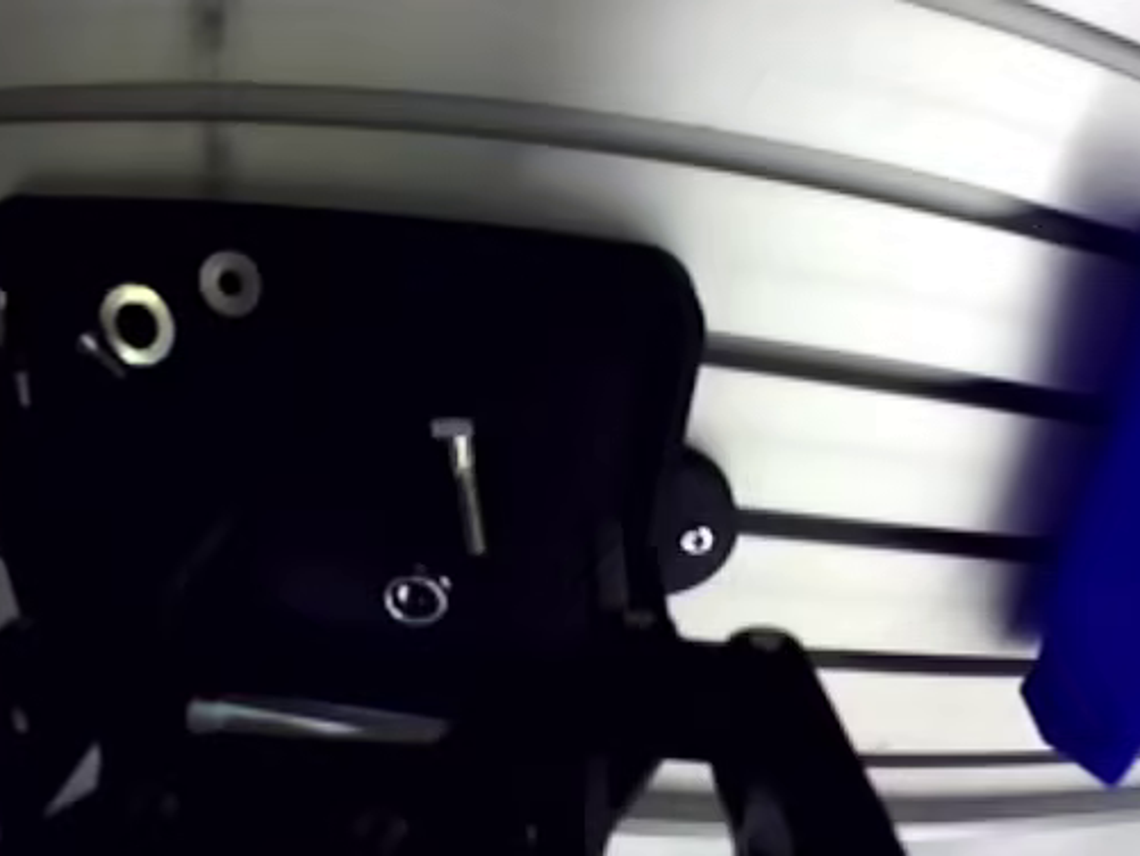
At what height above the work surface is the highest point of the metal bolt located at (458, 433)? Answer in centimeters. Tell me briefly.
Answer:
The top of the metal bolt located at (458, 433) is 2.2 cm above the work surface.
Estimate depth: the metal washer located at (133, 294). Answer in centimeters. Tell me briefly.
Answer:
The metal washer located at (133, 294) sits 20.2 cm from the camera.
